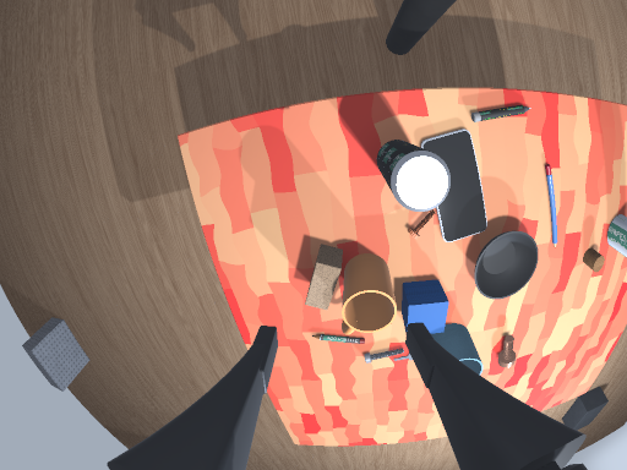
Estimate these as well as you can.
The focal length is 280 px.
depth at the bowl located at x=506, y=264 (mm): 368
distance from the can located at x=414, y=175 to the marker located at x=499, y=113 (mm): 200
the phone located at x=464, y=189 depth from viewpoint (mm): 330
